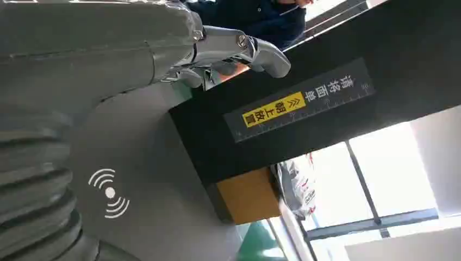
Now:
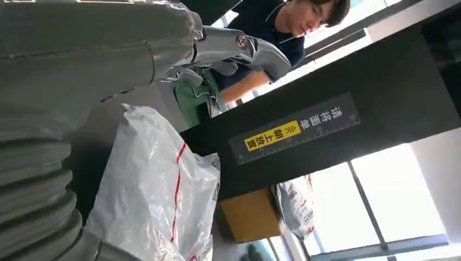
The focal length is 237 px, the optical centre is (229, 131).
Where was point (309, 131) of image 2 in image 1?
[315, 104]
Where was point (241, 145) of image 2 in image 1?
[238, 121]
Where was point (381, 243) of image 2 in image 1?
[375, 217]
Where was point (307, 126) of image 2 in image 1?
[313, 99]
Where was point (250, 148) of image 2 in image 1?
[248, 124]
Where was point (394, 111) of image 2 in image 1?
[412, 79]
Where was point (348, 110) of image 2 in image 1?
[359, 79]
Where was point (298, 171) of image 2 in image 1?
[298, 150]
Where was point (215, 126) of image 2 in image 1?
[208, 100]
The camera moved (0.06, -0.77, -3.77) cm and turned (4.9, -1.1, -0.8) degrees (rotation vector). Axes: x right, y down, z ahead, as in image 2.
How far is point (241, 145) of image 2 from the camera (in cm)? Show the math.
In image 1: (238, 121)
Lens distortion: small
With the camera's turn undone = (238, 121) rotated by (-4.9, 1.1, 0.8) degrees = (243, 141)
Disparity in y = 141 − 145 = -4 px, too small to triangulate
Depth by eye ≈ 37.1 cm
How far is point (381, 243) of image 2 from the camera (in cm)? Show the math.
In image 1: (375, 217)
Lens distortion: small
With the camera's turn undone = (375, 217) rotated by (-4.9, 1.1, 0.8) degrees = (385, 244)
Disparity in x = 385 − 381 = 4 px, too small to triangulate
Depth by eye ≈ 168.4 cm
